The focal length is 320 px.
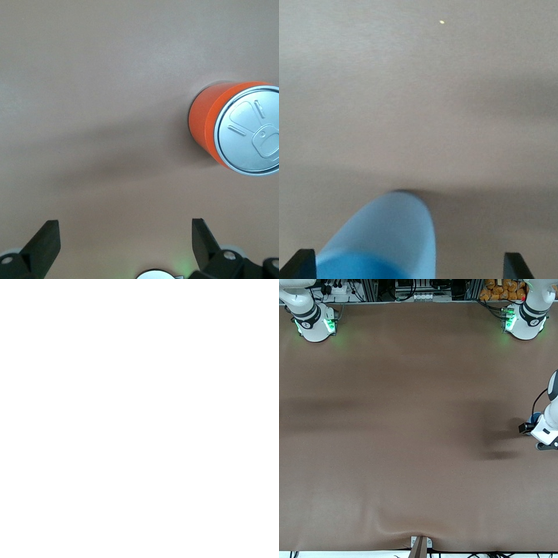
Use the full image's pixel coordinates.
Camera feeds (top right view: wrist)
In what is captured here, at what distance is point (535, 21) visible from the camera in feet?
0.75

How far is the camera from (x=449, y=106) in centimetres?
25.1

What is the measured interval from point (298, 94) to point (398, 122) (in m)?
0.09

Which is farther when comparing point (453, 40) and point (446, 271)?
point (446, 271)

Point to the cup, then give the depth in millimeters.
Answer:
(378, 278), 241 millimeters

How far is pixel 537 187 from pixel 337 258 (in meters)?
0.16

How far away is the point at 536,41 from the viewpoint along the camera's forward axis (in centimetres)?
23.2

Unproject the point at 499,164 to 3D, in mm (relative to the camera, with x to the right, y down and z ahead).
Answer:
(65, 20, 255)

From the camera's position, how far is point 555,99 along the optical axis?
0.782ft

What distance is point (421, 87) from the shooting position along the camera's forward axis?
0.826ft

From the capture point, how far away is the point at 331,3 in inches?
9.78

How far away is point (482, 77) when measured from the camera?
9.57 inches

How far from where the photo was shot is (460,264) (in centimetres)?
27.9

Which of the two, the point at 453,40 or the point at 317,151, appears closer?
the point at 453,40

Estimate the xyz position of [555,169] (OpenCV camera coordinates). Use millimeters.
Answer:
(108, 23, 249)

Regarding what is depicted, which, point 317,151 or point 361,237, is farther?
point 317,151

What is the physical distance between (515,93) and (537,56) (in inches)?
1.20

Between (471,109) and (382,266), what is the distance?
14.2 centimetres
